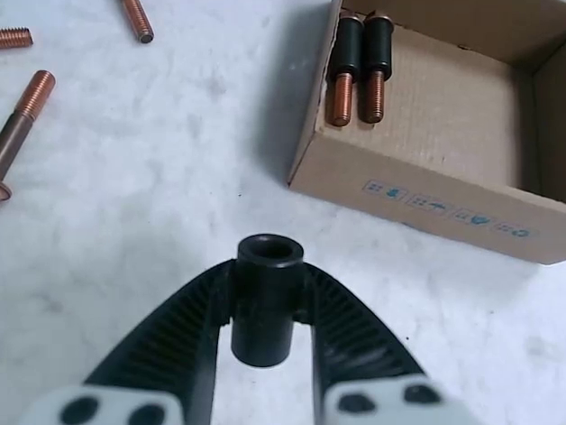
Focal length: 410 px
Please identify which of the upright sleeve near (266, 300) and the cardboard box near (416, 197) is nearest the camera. the upright sleeve
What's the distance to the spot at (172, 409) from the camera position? 7.1 cm
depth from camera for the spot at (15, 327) 16.3 cm
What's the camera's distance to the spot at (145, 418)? 7.0 cm
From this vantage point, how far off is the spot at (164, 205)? 19.5 cm
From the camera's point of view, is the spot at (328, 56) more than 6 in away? yes
